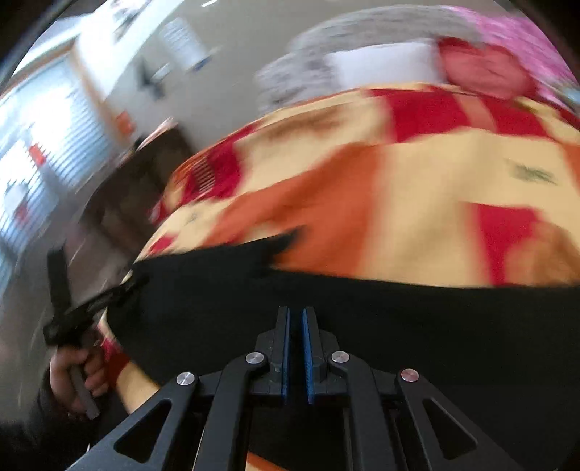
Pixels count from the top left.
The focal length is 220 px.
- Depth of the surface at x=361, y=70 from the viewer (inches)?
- The camera is 21.5 in from the surface at x=361, y=70.
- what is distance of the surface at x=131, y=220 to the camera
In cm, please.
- Somewhere near 122.8 cm.
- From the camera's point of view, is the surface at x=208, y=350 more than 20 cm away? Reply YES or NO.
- NO
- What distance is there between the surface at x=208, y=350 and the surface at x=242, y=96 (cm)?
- Straight line: 153.3 cm.
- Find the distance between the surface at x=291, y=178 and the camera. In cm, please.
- Maybe 26.9 cm.
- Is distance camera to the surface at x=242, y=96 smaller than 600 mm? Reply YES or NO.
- NO
